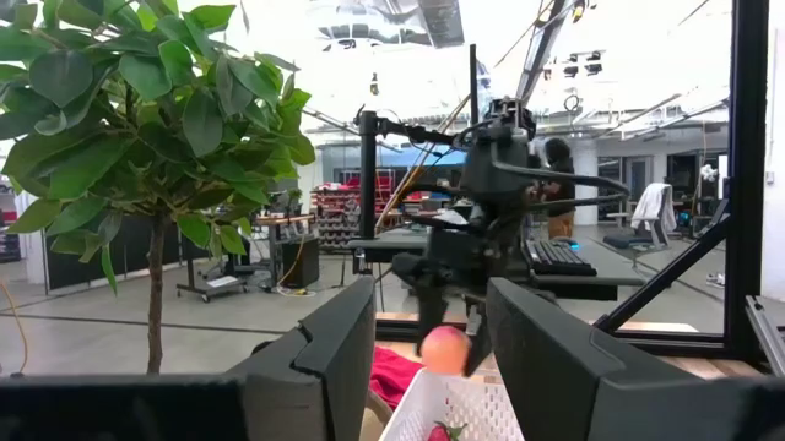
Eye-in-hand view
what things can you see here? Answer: a leafy potted-style tree, a black robot arm, a peach-coloured round fruit, a white basket, some red cloth, a keyboard, desks and a chair with a white cloth over it.
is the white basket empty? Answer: no, there's something red with a green leafy top in it.
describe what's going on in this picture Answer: a black robot arm is holding a peach-coloured fruit over a white basket in a big, bright workshop, seen from between two dark gripper fingers.
Current distance from fingertips to the peach-coloured toy fruit at (x=447, y=349)? In centimeters, please. Answer: 28.8 cm
